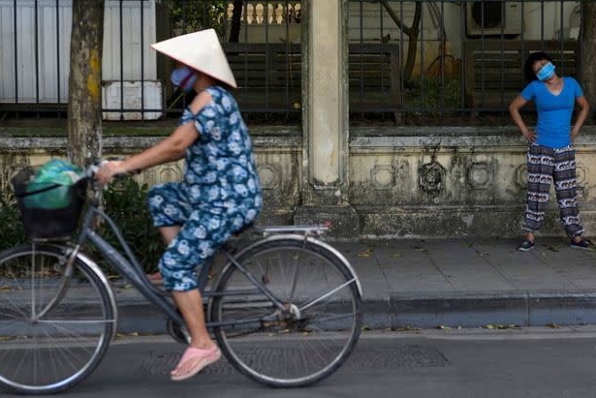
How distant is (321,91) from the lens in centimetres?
1041

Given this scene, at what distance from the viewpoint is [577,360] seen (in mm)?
6639

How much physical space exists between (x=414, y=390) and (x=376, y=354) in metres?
0.94

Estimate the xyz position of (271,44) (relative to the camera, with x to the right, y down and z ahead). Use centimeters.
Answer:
(-27, -161, 1168)

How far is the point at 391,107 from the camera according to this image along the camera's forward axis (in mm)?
11363

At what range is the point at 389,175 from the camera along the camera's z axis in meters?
10.6

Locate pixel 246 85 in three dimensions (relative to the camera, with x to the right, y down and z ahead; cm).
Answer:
(-53, -116, 1154)

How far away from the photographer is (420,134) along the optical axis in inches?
418

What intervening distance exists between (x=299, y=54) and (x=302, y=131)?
5.35 feet

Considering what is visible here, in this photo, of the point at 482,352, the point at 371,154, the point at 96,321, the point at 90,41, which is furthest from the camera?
the point at 371,154

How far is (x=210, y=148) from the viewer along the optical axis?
5.68 meters

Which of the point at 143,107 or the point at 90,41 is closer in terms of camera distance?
the point at 90,41

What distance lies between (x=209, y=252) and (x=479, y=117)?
6.62 meters

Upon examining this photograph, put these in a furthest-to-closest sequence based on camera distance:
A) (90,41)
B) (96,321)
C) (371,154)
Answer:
(371,154)
(90,41)
(96,321)

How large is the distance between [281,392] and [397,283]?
9.18ft

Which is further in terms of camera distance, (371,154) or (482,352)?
(371,154)

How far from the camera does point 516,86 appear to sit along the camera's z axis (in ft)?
40.0

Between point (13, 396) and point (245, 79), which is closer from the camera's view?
point (13, 396)

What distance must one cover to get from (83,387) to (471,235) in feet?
17.8

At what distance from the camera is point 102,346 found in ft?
19.2

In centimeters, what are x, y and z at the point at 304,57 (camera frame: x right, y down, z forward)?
(6, -131, 1041)

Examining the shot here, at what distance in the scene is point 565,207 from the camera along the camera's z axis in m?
9.98

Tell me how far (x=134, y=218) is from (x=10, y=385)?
312 cm
